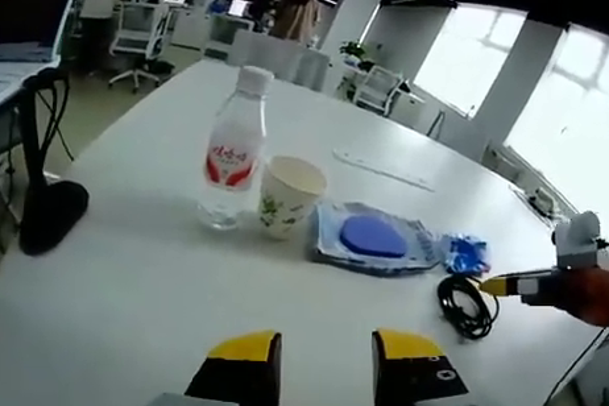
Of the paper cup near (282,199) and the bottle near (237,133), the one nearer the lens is the bottle.
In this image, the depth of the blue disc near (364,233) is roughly 0.38 m.
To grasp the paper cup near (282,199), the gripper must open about 0.06 m.
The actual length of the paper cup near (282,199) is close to 0.09 m.
